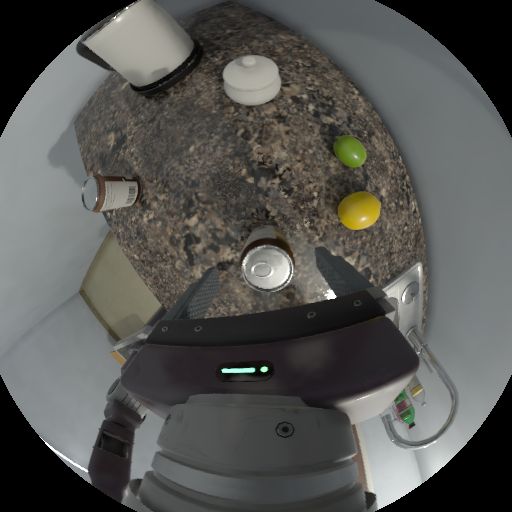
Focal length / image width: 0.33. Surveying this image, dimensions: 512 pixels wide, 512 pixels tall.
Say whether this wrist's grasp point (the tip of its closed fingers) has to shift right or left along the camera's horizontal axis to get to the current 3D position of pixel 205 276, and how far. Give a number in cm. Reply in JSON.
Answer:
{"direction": "left", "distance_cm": 6.2}

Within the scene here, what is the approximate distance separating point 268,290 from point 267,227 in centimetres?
9.4

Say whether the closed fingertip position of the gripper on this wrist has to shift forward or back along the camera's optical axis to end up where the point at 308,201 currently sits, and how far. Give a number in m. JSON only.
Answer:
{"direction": "forward", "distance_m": 0.075}

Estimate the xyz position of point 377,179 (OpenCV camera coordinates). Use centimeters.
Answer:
(22.2, -14.0, 23.3)

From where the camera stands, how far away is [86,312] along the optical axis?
1532 mm

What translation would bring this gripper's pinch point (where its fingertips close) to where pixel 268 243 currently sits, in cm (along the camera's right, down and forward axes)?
(0.2, -2.5, -0.9)

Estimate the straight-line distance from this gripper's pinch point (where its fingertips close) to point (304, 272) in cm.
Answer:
14.1

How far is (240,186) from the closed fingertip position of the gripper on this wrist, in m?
0.150

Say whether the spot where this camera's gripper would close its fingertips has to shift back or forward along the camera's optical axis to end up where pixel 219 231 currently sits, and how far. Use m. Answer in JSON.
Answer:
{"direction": "forward", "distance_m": 0.101}

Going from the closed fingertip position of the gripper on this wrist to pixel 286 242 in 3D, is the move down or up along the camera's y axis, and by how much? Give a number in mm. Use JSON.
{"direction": "up", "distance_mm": 28}

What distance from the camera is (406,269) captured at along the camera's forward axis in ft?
0.929

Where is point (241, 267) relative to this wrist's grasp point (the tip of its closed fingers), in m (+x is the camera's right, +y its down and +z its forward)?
(-0.027, 0.001, 0.004)

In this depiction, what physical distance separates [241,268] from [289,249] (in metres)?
0.057

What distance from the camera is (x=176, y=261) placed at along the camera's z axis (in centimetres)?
31.1

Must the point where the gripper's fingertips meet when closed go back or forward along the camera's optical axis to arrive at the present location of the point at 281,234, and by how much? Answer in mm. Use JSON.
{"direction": "forward", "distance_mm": 35}

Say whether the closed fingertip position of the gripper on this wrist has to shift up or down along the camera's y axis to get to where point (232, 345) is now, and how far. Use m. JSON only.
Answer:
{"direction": "down", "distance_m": 0.022}

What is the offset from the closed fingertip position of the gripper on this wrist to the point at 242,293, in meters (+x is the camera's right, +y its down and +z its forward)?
(-0.037, 0.061, 0.139)

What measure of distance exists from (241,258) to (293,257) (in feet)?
0.189

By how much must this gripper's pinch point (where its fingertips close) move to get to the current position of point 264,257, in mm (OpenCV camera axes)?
(-2, -11, -7)

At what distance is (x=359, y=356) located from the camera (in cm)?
3.8
